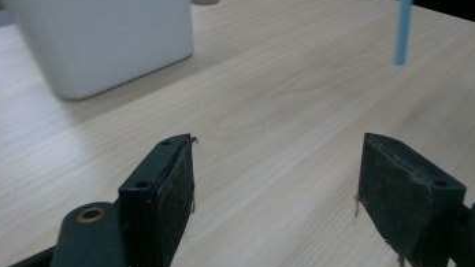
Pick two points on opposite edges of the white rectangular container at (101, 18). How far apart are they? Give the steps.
Physical span: about 13.9 cm
Opposite edges: (22, 33), (190, 33)
Span in the image = 190 - 22 = 168 px
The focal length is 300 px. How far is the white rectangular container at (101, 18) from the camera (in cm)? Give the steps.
Distance from the camera = focal length * physical span / span in the image = 300 * 13.9 / 168 = 24.8 cm
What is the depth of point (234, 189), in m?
0.20
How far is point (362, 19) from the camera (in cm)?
42.7
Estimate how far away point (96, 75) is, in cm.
25.7
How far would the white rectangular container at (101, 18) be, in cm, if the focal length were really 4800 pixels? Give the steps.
Distance from the camera = focal length * physical span / span in the image = 4800 * 13.9 / 168 = 397.1 cm
